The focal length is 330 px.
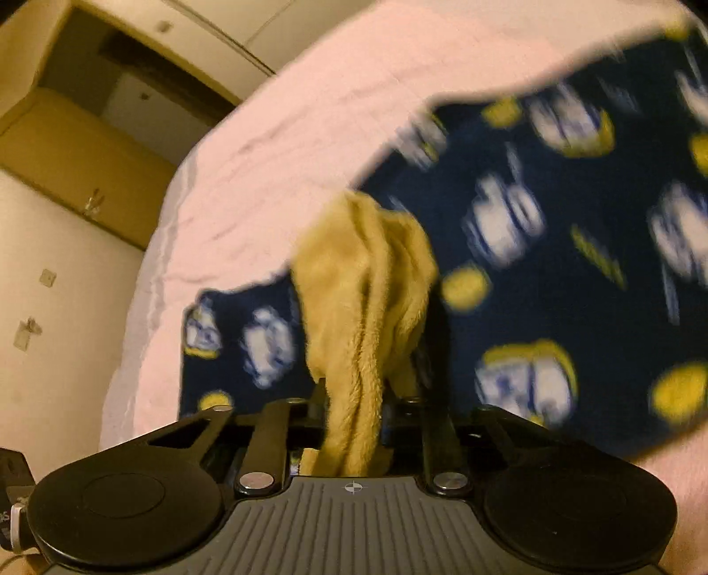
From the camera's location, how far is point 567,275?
0.487 feet

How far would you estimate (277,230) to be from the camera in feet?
1.449

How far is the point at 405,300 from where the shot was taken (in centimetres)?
12.6

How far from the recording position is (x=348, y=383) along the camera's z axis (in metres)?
0.104

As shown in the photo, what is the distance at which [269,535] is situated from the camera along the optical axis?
0.043 m

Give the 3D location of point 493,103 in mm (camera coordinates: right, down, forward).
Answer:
(105, -159, 203)

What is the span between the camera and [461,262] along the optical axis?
0.642 ft

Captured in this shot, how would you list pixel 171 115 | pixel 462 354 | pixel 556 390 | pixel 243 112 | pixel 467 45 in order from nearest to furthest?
pixel 556 390
pixel 462 354
pixel 467 45
pixel 243 112
pixel 171 115

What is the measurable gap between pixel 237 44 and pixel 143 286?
149.3cm

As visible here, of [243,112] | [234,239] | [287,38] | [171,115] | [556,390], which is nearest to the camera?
[556,390]

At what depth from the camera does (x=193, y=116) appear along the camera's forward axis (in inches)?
91.82

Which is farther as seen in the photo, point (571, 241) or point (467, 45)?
point (467, 45)

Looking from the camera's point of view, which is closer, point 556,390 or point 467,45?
point 556,390

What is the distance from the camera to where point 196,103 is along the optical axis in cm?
228.5

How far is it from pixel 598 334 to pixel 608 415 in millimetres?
40

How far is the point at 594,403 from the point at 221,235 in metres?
0.624

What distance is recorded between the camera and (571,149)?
0.162m

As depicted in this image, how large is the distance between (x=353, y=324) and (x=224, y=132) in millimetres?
1166

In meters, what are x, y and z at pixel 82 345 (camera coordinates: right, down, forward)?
(-1.404, 0.188, 1.245)

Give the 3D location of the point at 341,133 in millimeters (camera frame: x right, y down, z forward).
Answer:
(-23, -257, 436)

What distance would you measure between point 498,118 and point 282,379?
0.248 meters

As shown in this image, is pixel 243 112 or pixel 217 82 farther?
pixel 217 82

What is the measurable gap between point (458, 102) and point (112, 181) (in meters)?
2.279
